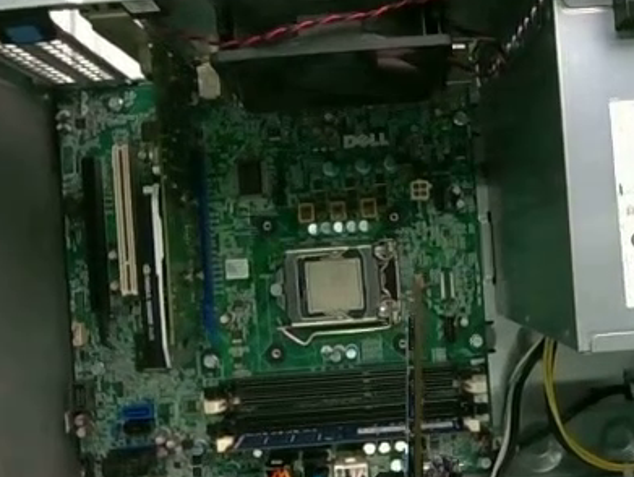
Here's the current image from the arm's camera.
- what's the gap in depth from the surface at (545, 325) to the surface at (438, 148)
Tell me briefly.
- 10.3 cm more distance.
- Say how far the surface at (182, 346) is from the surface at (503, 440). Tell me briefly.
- About 19.0 cm apart.
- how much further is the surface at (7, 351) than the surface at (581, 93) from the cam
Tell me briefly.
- 8.8 cm, approximately.
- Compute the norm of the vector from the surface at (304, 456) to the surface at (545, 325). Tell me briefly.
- They're about 16.5 cm apart.
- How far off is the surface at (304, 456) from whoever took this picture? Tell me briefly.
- It's roughly 36.5 cm from the lens.
